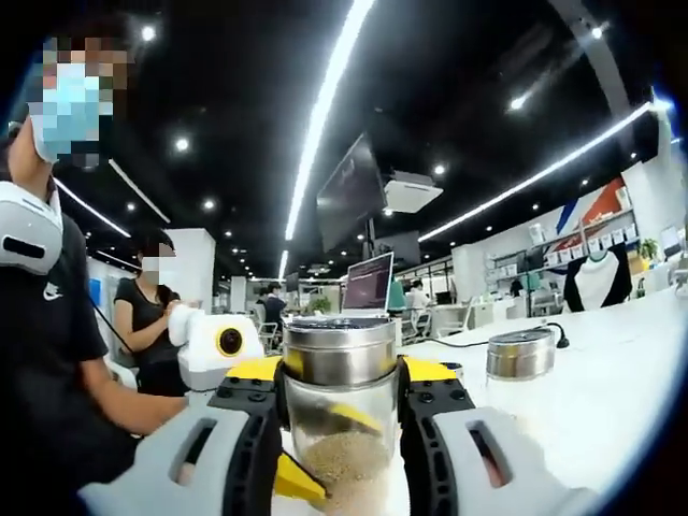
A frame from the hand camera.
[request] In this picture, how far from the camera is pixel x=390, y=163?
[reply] 3.21 meters.
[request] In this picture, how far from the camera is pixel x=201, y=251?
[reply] 4.30 meters.
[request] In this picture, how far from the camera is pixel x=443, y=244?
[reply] 5.42 meters.
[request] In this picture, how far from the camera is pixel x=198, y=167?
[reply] 2.83 meters.
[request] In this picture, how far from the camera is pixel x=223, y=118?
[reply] 2.08 meters.
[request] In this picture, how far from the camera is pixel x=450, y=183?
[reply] 3.58 meters.
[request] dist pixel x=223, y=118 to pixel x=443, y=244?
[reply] 5.40 meters.
